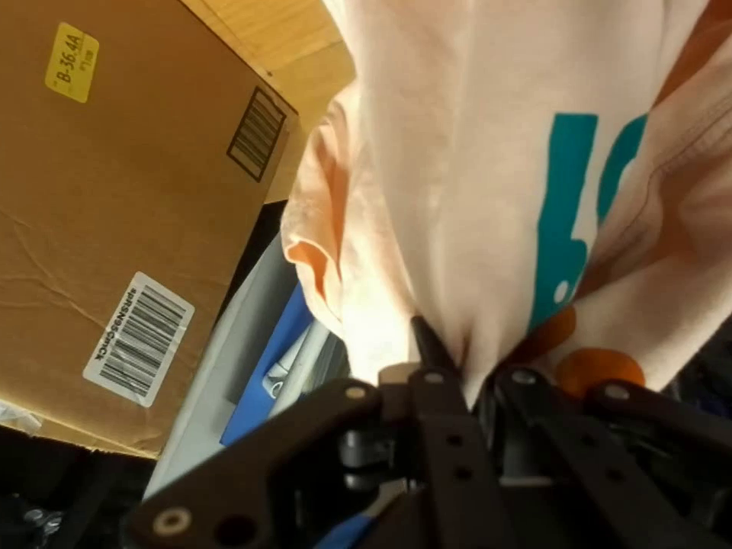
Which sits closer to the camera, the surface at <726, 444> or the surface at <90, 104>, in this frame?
the surface at <726, 444>
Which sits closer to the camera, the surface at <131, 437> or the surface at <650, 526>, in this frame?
the surface at <650, 526>
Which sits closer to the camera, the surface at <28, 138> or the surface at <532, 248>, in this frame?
the surface at <532, 248>
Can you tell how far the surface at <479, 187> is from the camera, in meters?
0.148 m
